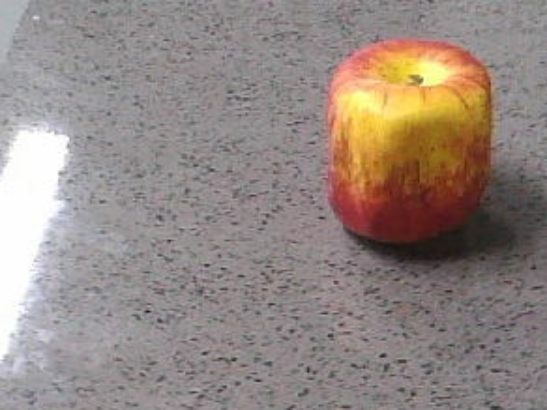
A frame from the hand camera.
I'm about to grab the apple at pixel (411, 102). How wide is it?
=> 5.8 centimetres
